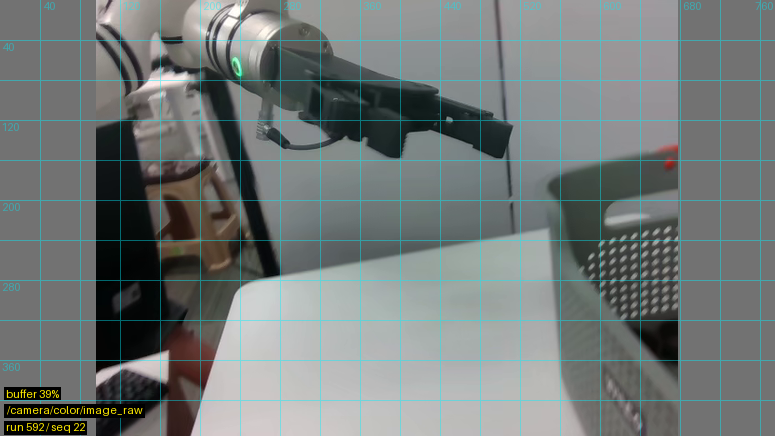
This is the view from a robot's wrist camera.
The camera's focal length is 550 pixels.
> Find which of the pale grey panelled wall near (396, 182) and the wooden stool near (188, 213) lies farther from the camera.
wooden stool
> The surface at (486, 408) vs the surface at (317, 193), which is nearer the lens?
surface at (486, 408)
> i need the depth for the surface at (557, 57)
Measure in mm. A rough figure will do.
751
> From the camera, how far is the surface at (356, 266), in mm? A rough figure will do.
760
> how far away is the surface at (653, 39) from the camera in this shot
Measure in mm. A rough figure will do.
736
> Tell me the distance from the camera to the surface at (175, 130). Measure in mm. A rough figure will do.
3282
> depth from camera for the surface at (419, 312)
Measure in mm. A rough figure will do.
633
